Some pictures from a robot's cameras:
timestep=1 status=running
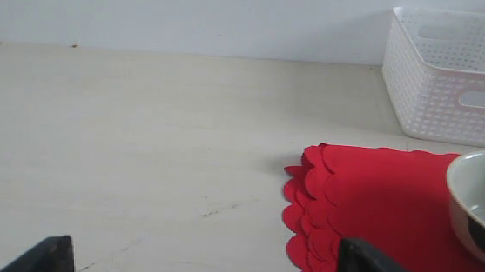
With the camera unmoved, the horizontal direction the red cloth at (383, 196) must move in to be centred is left.
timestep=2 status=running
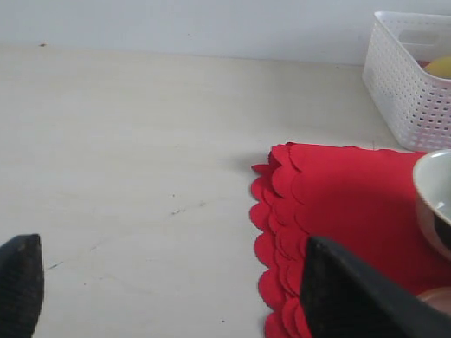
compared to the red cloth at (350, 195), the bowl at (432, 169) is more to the right in this shot.
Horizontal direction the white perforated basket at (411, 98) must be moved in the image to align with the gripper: left.
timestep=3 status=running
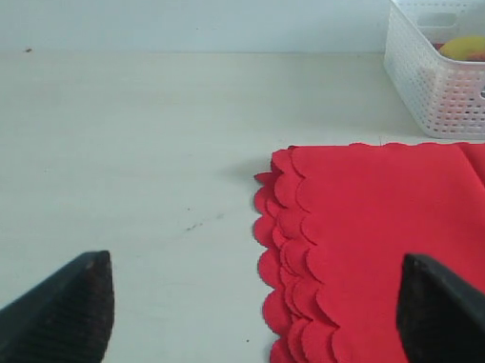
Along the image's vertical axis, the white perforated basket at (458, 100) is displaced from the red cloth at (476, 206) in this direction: up.
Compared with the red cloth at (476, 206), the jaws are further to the left in the image.
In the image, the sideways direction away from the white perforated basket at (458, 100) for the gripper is left.
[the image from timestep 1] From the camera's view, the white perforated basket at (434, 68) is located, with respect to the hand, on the right.
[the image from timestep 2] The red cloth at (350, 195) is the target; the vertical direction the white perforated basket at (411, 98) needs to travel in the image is down.
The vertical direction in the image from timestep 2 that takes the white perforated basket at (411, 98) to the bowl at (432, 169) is down.
